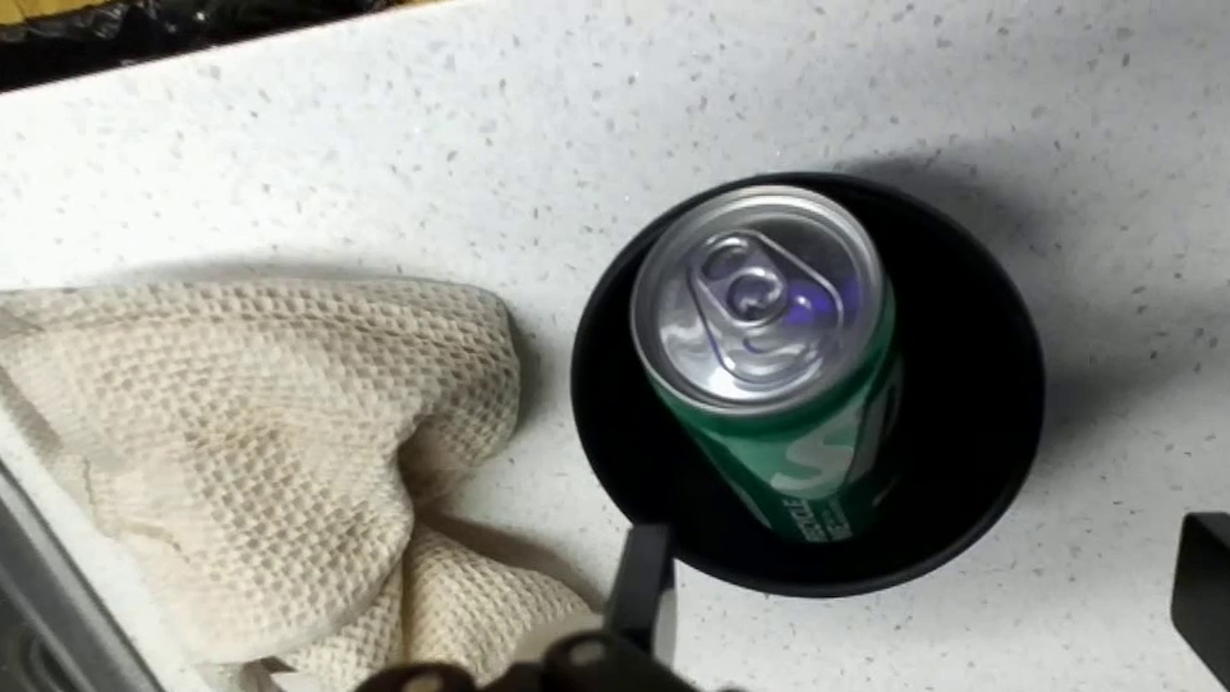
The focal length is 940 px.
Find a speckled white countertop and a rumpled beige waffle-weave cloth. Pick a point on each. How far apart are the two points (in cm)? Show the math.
Speckled white countertop: at (1202, 154), depth ≈ 25.4 cm
Rumpled beige waffle-weave cloth: at (270, 475), depth ≈ 27.8 cm
Offset across the image ≈ 27.8 cm
Depth offset = 27.8 − 25.4 = 2.4 cm
Distance = √(offset across the image² + depth offset²) = √(27.8² + 2.4²) = 27.9 cm
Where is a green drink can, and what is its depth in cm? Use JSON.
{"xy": [767, 372], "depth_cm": 19.9}
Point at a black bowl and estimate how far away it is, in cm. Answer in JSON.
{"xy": [965, 409], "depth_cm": 25.1}
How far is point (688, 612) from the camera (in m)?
0.358
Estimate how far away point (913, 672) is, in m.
0.367
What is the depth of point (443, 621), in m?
0.311
